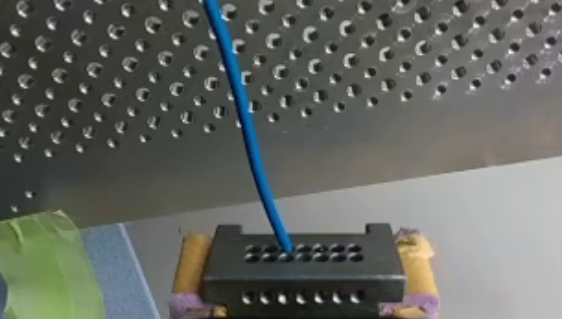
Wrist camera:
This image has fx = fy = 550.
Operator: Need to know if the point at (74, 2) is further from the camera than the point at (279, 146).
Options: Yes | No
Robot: No
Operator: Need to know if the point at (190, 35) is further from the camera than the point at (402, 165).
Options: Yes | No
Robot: No
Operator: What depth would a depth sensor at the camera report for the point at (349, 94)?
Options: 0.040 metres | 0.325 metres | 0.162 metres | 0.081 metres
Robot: 0.325 metres
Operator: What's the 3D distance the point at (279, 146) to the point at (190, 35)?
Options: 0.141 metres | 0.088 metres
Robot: 0.088 metres
